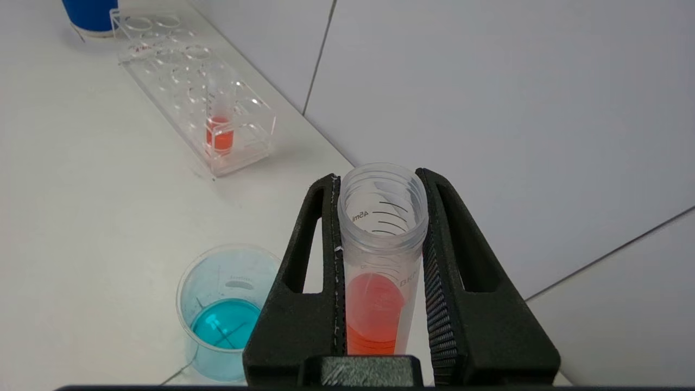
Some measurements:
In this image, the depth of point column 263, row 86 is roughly 0.555 metres.
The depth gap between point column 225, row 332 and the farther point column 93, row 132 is 0.086 metres.
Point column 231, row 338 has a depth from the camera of 0.317 metres.
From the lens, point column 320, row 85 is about 0.494 metres away.
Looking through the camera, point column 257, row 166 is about 0.452 metres away.
